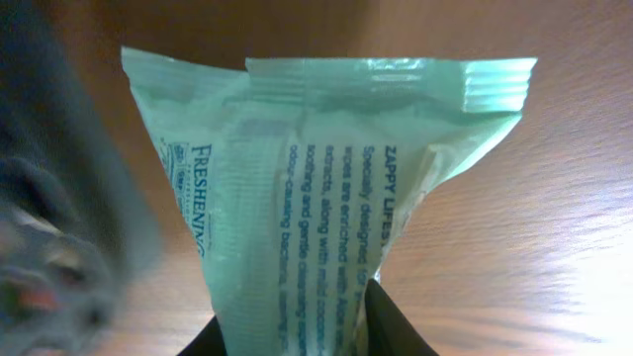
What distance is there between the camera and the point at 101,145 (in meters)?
0.185

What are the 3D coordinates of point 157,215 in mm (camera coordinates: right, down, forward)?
(-92, 23, 189)

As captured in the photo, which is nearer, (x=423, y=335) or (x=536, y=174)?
(x=536, y=174)

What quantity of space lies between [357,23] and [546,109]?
71 mm

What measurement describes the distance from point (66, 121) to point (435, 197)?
0.204m

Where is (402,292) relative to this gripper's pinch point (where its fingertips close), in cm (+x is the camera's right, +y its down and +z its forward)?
(4.1, 1.9, 5.3)

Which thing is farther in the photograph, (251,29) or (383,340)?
(251,29)

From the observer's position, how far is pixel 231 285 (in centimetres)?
8.0

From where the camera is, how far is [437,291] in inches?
5.58

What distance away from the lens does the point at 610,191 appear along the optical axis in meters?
0.107

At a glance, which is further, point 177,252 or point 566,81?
point 177,252

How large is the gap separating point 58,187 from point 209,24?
147mm

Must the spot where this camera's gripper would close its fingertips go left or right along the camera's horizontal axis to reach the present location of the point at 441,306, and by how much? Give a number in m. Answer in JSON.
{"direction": "right", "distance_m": 0.058}

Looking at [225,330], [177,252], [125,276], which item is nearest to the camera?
[225,330]

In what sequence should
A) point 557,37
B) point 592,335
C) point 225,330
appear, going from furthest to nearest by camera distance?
point 592,335 > point 557,37 > point 225,330

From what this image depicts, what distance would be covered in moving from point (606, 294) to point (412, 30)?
12.1 cm

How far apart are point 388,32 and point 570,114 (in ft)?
0.217

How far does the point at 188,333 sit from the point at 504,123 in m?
0.224

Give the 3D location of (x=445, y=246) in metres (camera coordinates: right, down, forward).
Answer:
(0.055, 0.029, 0.134)

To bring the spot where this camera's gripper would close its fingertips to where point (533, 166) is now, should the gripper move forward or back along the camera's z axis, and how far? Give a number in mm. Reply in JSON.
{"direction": "forward", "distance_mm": 18}

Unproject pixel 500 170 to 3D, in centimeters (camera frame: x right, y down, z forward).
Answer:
(6.8, -0.2, 11.7)

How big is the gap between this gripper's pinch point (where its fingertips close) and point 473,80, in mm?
88

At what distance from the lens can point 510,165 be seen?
115 millimetres

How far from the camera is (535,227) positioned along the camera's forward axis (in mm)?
119

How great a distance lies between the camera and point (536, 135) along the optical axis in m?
0.109

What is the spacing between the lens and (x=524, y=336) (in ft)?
0.442

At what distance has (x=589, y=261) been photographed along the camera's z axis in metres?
0.116
